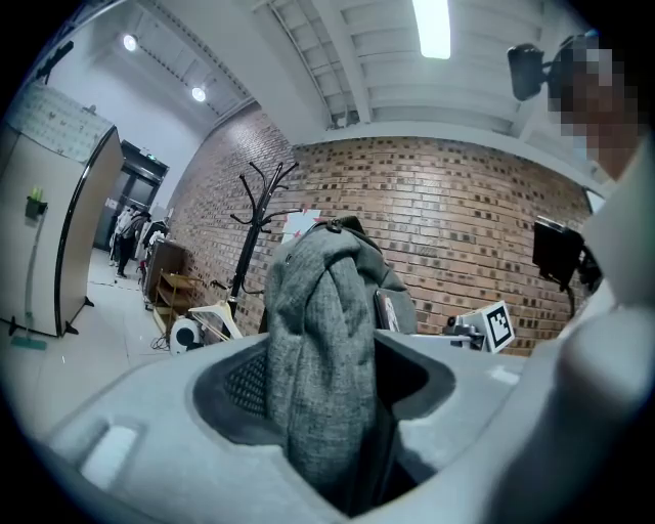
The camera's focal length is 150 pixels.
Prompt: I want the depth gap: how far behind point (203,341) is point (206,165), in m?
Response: 1.21 m.

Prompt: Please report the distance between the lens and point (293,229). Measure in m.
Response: 1.17 m.

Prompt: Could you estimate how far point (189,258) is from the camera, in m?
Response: 1.80 m.

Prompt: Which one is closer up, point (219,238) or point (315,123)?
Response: Point (315,123).

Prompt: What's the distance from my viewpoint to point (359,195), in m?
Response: 1.04 m.

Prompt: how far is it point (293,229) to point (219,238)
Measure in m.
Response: 1.07 m.

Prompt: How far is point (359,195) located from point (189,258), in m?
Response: 2.39 m.

